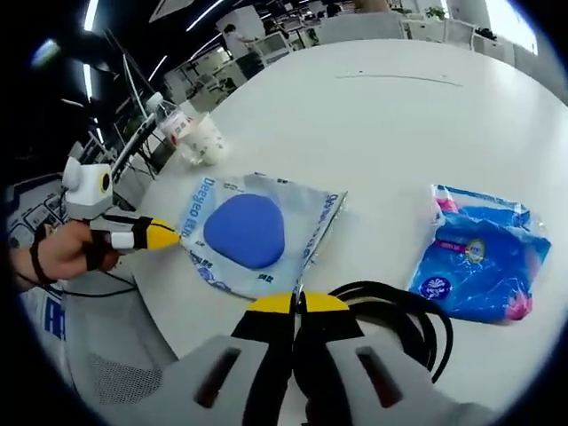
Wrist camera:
Input: What's the 3D distance the bottle @ (173,124) to the table @ (399,133), in mm?
Output: about 363 millimeters
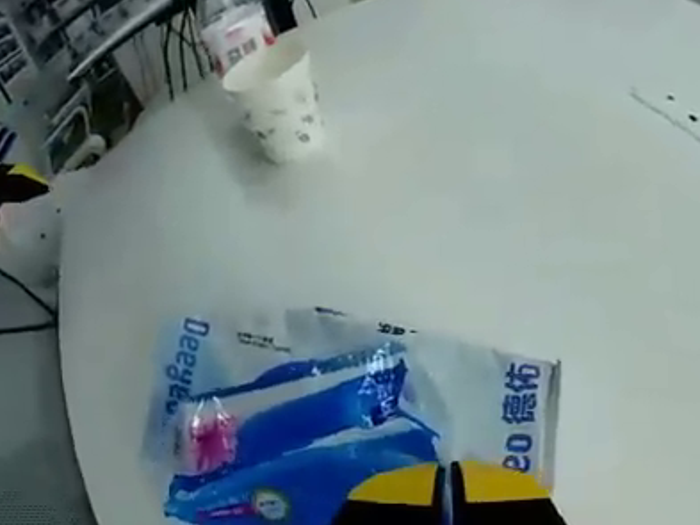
Input: What's the 3D distance the spot at (136,201) to the tissue pack @ (341,428), in mm?
Output: about 324 millimeters
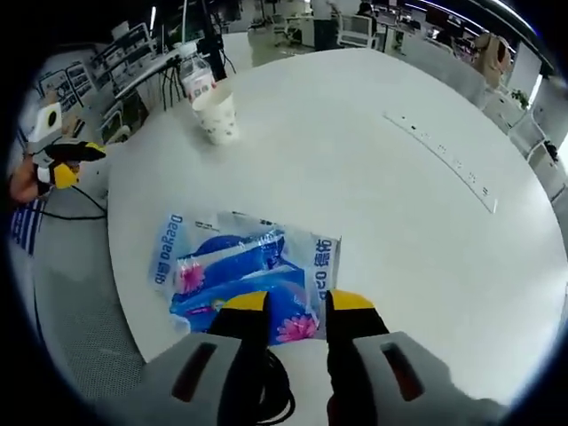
Input: What's the 3D distance the flat power strip @ (448,158) to the blue tissue pack @ (235,275), in mm?
Output: about 390 millimeters
